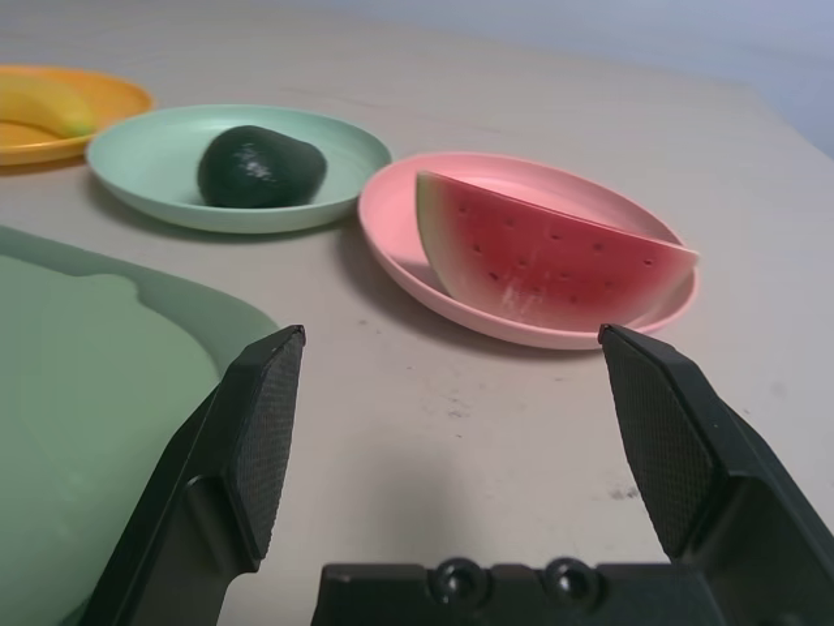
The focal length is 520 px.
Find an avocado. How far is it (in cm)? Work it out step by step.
Position in the image: (253, 166)
Edges: (198, 166), (326, 166)
Span in pixels = 326 − 198 = 128 px
Real span ≈ 7.3 cm
Distance from the camera = focal length × real span / span in pixels = 520 × 7.3 / 128 = 29.7 cm
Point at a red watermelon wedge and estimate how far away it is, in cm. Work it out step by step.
Position in the image: (523, 261)
Edges: (419, 230), (657, 301)
Span in pixels = √((657 − 419)² + (301 − 230)²) = 248 px
Real span ≈ 11.6 cm
Distance from the camera = focal length × real span / span in pixels = 520 × 11.6 / 248 = 24.3 cm
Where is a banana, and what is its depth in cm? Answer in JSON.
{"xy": [33, 101], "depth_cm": 37.3}
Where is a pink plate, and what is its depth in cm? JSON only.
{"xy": [386, 201], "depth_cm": 31.7}
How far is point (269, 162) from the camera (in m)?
0.282
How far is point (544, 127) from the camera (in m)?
0.542
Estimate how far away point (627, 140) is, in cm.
54.3
